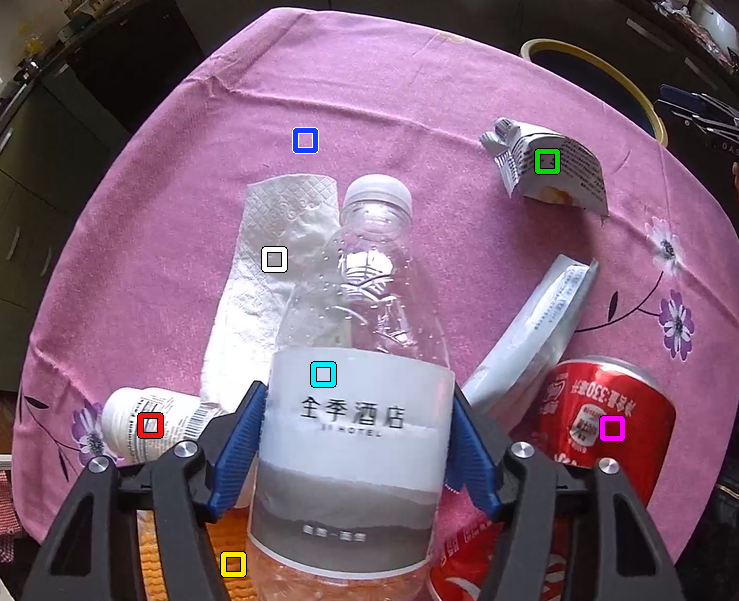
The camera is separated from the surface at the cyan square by 8.5 cm.
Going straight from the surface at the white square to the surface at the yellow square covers 15.3 cm.
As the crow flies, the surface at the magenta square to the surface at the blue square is 22.0 cm.
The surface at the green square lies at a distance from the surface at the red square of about 22.5 cm.
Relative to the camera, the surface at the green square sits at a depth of 13.5 cm.
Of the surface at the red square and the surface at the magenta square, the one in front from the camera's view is the surface at the magenta square.
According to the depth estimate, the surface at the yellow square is 9.7 cm from the camera.
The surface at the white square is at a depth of 15.3 cm.
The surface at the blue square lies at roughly 18.6 cm from the camera.
